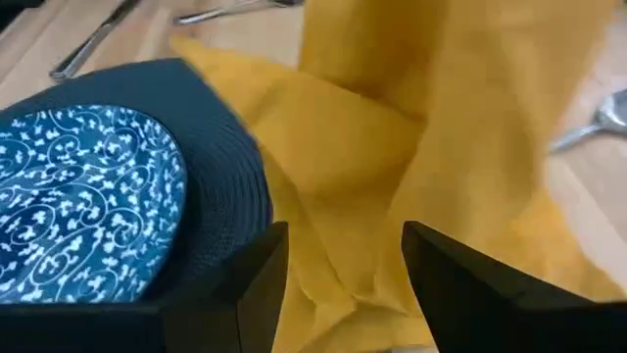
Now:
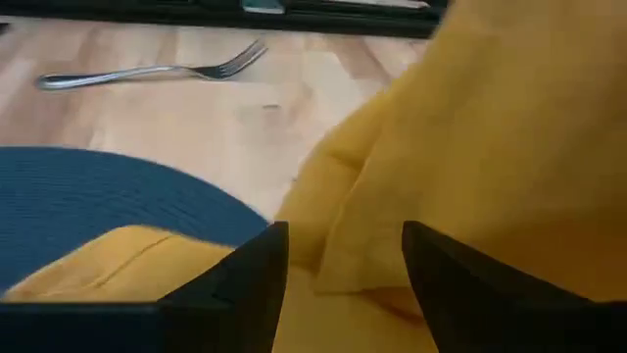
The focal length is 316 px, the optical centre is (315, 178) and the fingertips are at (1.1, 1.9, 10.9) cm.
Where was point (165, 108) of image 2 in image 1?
[254, 30]
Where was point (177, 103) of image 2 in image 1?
[262, 26]
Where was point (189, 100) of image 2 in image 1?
[270, 23]
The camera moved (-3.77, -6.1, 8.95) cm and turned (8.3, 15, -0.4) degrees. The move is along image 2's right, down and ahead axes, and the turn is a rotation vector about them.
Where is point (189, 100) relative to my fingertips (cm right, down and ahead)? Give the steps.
In image 1: (270, 23)
Lens distortion: small
Corrected for the turn = (270, 23) rotated by (-8.3, -15, 0.4) degrees = (187, 67)
Shift in y = 67 − 100 = -33 px
Pixels from centre = 67 − 178 = -111 px
Depth = (focal length × move down − pixels from centre × move ahead) / shift = (316 × (-6.1) − (-111) × 8.95) / (-33) = (-1927.6 − (-993.45)) / (-33) = -934.15 / (-33) = 28.3 cm
Right of the camera = (x − centre x) × depth / focal length = (189 − 315) × 28.3 / 316 = -11.3 cm
Down from the camera = (y − centre y) × depth / focal length = (100 − 178) × 28.3 / 316 = -7.0 cm
Offset = (right, down, depth) − fingertips = (-11.3, -7.0, 28.3) − (1.1, 1.9, 10.9) = (-12.4, -8.9, 17.4) cm
Between the fingers? no
